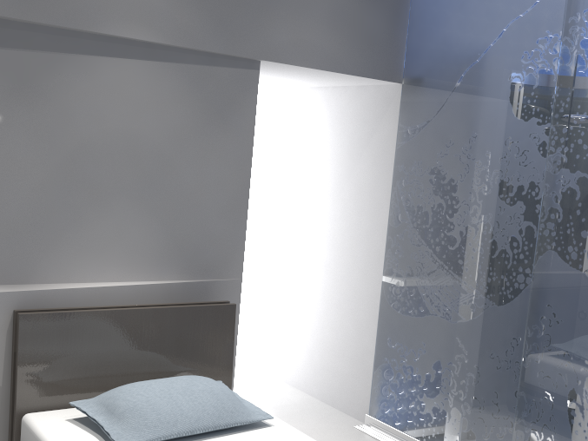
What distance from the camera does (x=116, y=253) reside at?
3.51 meters

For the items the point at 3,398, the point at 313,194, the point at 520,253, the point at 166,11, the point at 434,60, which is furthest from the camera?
the point at 313,194

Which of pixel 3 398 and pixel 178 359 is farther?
pixel 178 359

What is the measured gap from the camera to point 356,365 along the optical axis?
4657mm

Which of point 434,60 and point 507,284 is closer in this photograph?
point 507,284

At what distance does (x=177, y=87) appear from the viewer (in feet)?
11.8

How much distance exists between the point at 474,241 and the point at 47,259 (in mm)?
2072

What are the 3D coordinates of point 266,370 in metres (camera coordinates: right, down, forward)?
(-0.20, 1.06, 5.44)

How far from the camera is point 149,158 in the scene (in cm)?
355

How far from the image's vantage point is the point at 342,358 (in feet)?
15.6

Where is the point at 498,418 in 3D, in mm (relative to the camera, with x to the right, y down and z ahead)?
(990, 965, 3771)

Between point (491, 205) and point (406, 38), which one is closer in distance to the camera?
point (491, 205)

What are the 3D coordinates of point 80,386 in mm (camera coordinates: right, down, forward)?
(-908, 707, 3229)

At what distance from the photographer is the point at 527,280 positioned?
3.65 meters

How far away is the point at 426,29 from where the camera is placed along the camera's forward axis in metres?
4.22

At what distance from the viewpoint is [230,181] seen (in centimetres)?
381

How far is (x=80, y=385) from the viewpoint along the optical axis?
3.23m

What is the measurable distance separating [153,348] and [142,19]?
4.79ft

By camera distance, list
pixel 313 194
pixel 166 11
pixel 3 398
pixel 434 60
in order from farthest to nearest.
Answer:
pixel 313 194 → pixel 434 60 → pixel 166 11 → pixel 3 398

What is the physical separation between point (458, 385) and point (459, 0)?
6.51 ft

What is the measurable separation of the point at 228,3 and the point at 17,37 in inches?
39.7

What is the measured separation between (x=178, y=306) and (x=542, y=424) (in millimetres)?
1741

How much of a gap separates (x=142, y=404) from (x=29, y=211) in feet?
3.23
